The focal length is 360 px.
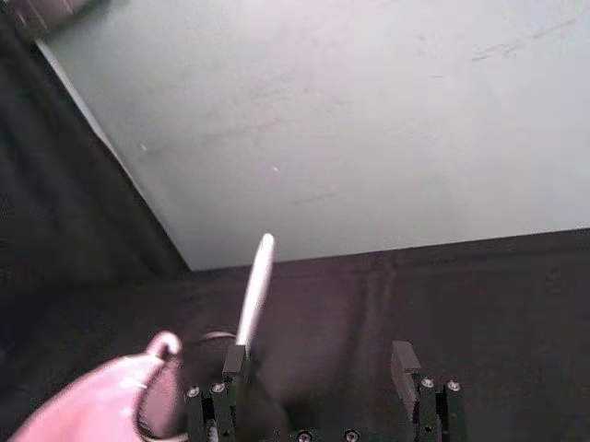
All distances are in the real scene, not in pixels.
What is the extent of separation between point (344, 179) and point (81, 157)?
640 mm

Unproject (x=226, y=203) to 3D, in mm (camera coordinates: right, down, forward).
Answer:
(-171, -44, 910)

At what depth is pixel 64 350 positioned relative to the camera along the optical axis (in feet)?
1.845

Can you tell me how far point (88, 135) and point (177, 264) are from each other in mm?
408

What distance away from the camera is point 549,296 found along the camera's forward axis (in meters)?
0.325

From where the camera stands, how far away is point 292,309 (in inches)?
17.73

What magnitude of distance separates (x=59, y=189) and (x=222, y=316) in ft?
2.103

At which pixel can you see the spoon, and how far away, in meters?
(256, 291), 0.240 meters

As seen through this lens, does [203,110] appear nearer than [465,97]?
No

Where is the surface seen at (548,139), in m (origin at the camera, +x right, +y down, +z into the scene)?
(0.427, -0.139, 0.605)

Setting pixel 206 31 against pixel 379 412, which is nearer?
pixel 379 412

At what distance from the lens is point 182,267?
3.486 ft

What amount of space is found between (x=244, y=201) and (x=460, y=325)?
0.631 meters

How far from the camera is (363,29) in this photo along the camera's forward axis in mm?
601

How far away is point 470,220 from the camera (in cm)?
73.2

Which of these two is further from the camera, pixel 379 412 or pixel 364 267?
pixel 364 267

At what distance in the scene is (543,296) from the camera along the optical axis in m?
0.327

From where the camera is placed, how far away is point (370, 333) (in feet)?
1.234
